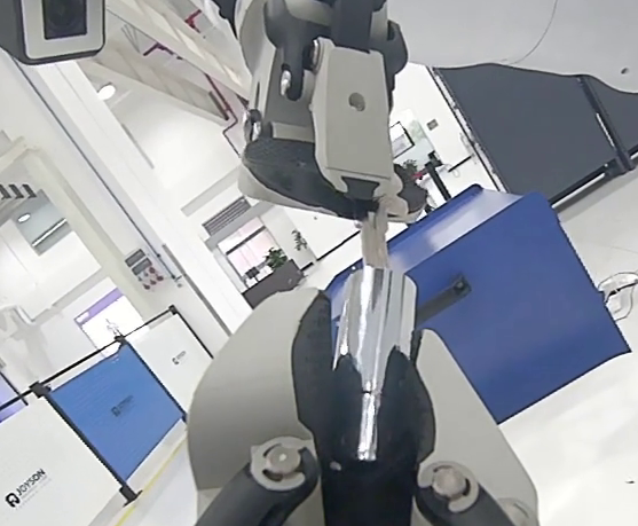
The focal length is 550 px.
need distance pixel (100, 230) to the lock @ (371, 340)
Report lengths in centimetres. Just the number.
689.9

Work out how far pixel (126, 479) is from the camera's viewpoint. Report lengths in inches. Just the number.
177.6

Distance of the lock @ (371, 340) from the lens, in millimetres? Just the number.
124

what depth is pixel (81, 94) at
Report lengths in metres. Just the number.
6.358

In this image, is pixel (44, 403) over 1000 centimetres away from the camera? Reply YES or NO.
NO

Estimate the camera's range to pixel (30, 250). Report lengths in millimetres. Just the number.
7415

